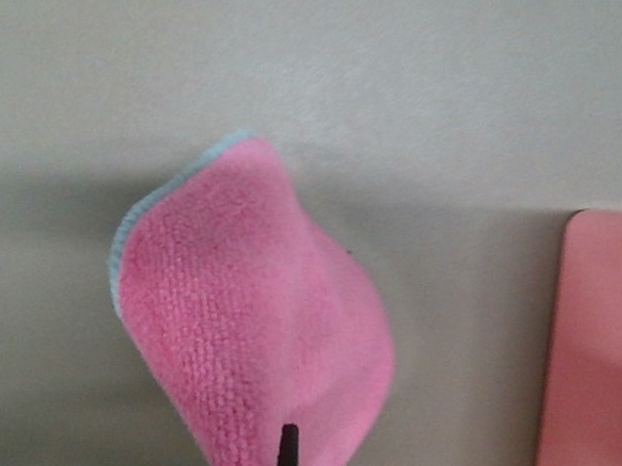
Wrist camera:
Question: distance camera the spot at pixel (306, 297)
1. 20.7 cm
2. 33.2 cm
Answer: 1

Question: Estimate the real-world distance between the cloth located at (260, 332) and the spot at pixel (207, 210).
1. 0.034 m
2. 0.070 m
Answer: 1

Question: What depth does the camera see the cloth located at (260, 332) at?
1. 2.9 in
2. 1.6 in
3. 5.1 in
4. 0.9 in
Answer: 3

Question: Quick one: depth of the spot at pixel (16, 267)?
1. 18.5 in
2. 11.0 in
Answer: 2

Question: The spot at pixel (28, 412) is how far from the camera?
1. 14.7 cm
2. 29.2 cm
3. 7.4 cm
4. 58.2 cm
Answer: 2

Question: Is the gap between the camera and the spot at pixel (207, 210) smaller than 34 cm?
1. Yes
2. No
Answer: 1

